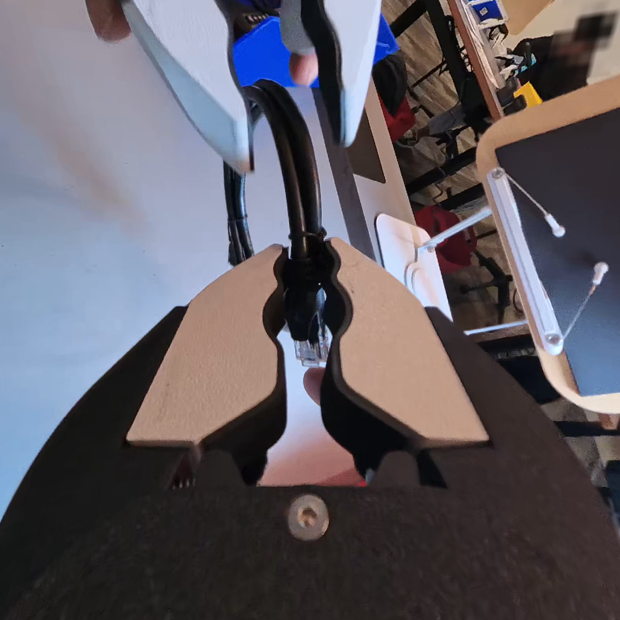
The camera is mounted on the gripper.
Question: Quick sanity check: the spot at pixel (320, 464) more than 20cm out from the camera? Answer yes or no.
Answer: Yes.

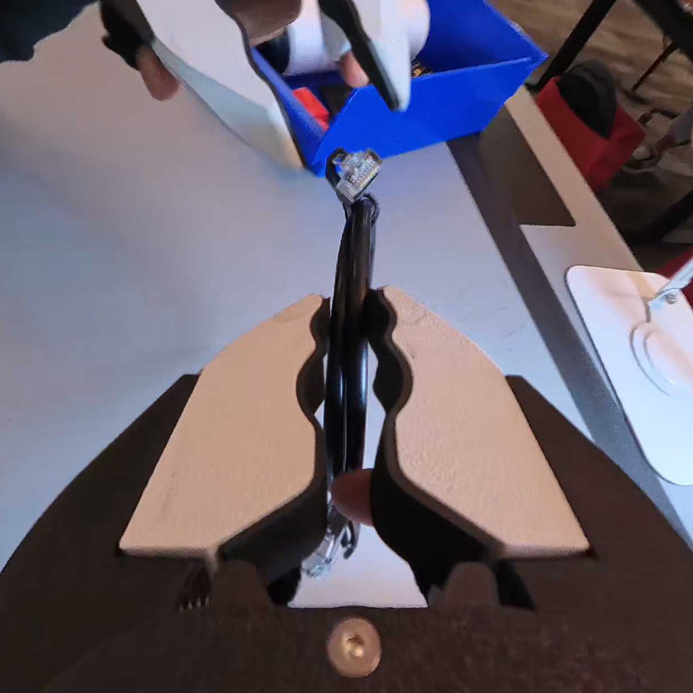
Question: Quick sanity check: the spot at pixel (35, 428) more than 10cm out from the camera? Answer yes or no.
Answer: Yes.

